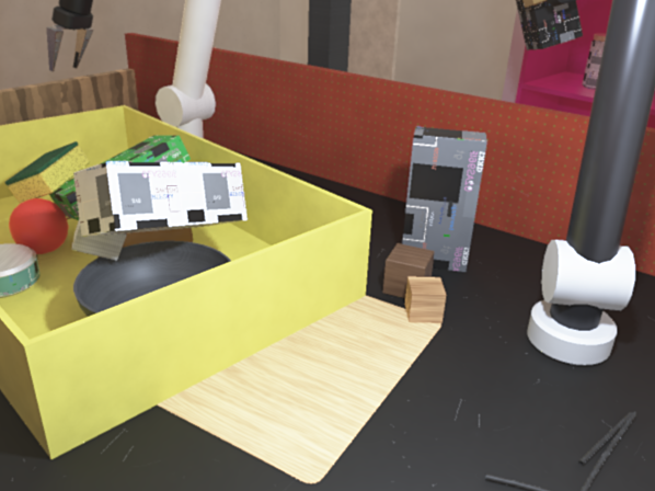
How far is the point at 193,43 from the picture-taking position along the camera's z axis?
99.3 centimetres

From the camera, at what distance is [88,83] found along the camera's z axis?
1.27 meters

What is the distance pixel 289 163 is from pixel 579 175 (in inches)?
25.75

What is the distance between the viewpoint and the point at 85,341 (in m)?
0.50

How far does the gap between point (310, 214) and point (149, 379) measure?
1.040 feet

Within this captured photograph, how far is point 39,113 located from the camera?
3.957 feet

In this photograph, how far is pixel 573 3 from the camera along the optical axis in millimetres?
961

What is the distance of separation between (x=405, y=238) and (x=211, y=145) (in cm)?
32.7

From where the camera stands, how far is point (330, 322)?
719 mm

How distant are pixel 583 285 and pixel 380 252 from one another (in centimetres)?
31.9

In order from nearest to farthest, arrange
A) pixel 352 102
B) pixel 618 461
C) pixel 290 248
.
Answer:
pixel 618 461 < pixel 290 248 < pixel 352 102

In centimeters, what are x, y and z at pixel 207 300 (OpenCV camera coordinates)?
(-11.6, 5.3, 58.4)

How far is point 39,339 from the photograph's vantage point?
1.558 feet

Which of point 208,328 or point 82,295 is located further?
point 82,295

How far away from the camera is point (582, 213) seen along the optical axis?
0.62 metres

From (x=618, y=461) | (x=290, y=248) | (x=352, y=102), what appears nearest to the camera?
(x=618, y=461)

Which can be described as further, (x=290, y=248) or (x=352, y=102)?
(x=352, y=102)

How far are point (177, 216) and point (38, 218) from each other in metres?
0.24

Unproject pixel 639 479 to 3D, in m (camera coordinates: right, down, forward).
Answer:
(0.272, 0.204, 0.525)

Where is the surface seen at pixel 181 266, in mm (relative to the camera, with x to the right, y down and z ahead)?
(-183, 27, 759)

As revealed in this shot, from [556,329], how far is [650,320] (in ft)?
0.56

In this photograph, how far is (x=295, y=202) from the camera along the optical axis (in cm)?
81.1
